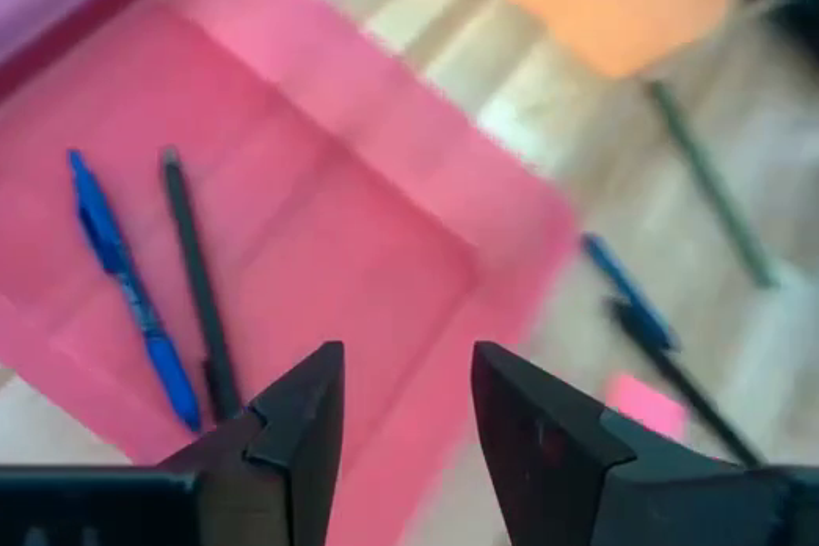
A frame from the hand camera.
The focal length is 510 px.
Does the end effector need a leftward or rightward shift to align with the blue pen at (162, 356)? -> Left
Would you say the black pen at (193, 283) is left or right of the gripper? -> Left
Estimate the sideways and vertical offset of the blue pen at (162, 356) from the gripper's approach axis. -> Left 0.102 meters, down 0.053 meters
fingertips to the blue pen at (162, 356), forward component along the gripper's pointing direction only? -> About 0.101 meters
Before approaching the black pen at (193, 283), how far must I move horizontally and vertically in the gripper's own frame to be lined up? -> Left 0.093 meters, down 0.027 meters
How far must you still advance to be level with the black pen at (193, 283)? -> About 0.126 meters
